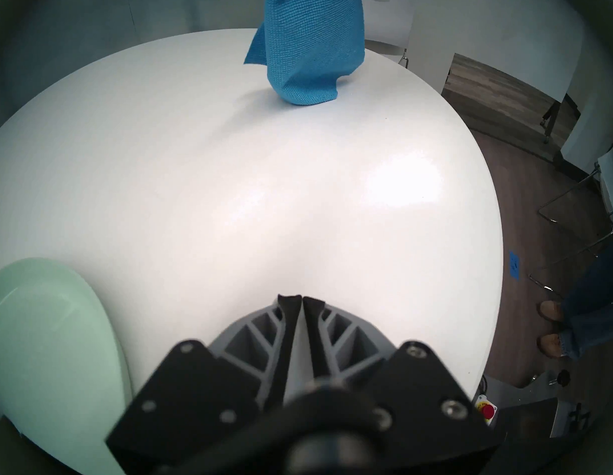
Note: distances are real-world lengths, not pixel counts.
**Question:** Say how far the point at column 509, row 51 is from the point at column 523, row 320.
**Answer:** Approximately 174 centimeters.

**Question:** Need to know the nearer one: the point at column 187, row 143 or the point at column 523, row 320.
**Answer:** The point at column 187, row 143.

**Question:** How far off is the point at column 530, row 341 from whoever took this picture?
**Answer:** Approximately 79 centimeters.

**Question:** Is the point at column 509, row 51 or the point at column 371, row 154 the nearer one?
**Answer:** The point at column 371, row 154.

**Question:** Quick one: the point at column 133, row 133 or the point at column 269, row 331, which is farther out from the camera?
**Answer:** The point at column 133, row 133.

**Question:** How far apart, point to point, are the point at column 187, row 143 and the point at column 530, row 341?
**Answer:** Approximately 125 centimeters.

